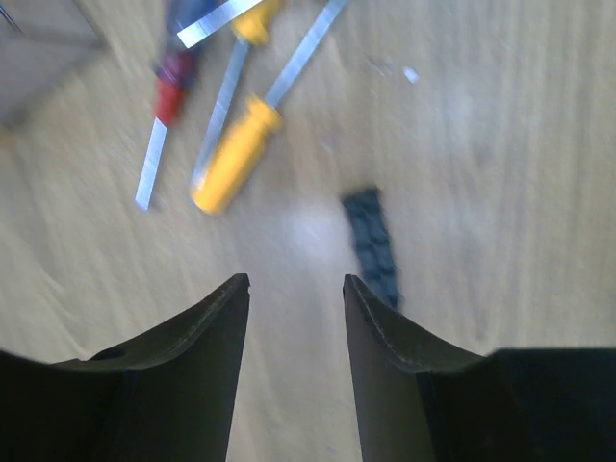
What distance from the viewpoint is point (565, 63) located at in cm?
18.8

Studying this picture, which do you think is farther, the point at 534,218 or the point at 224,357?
the point at 534,218

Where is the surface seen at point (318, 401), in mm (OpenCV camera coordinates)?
(6, 125, 283)

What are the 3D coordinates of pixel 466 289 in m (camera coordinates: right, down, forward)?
(0.099, 0.034, 0.239)

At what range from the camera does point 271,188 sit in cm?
22.4

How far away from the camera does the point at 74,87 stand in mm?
211

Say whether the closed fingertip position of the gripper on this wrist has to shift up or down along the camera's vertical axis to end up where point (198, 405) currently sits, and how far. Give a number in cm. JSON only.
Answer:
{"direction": "down", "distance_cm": 2.0}

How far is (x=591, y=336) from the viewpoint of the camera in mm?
245

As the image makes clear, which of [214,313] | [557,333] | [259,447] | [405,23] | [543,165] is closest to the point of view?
[214,313]

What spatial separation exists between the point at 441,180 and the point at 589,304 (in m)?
0.129

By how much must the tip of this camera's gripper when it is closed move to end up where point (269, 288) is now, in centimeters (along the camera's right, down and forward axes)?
(-2.0, 1.6, 10.0)

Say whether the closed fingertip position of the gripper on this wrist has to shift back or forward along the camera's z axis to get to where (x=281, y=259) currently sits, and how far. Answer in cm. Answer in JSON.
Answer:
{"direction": "forward", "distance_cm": 9.2}

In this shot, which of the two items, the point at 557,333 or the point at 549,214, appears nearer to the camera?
the point at 549,214

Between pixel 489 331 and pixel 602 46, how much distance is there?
17.2 cm

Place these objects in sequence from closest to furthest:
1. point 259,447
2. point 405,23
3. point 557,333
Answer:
point 405,23, point 557,333, point 259,447

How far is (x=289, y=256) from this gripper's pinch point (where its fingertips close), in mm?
91

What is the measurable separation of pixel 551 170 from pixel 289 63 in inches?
6.13

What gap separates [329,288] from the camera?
24.6 cm

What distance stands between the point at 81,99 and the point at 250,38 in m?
0.107

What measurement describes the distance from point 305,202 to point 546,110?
0.455ft

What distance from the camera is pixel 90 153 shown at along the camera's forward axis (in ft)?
0.738

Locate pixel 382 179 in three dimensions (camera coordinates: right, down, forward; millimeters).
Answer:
(41, -32, 217)

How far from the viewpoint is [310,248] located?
237 millimetres

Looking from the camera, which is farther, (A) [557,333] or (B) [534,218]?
(A) [557,333]

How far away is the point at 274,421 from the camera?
0.963ft

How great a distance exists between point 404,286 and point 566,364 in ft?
0.701

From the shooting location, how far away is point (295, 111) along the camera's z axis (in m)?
0.207
